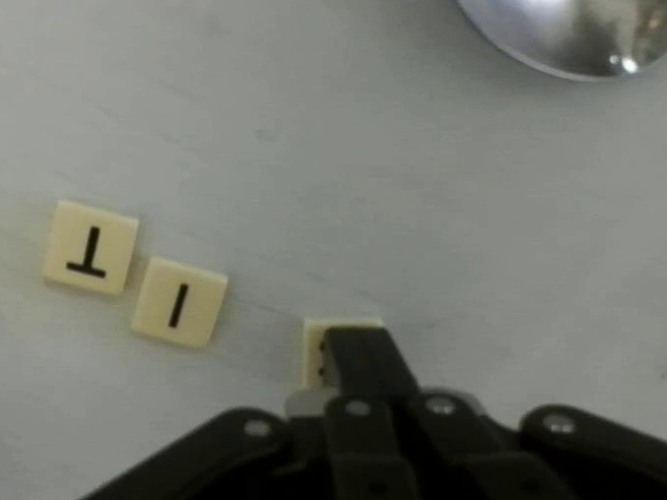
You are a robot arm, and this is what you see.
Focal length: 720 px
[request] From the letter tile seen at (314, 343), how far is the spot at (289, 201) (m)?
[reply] 0.035
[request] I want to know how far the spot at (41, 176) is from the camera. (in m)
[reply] 0.154
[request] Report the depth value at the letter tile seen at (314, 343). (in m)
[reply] 0.173
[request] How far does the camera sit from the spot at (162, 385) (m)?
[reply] 0.171
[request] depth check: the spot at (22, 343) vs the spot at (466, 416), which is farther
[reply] spot at (22, 343)
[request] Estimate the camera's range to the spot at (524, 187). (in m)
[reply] 0.172
